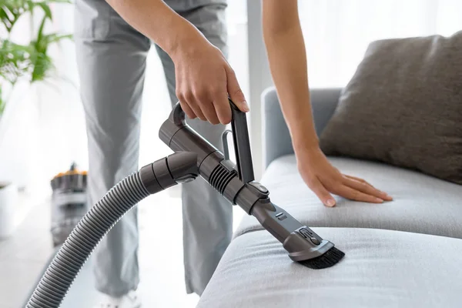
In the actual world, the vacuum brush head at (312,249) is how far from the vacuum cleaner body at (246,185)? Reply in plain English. Best guess: 13.1cm.
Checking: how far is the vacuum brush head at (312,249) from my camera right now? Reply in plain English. Looks like 107.9cm.
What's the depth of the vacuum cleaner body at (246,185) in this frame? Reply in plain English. It's about 106.9cm away.
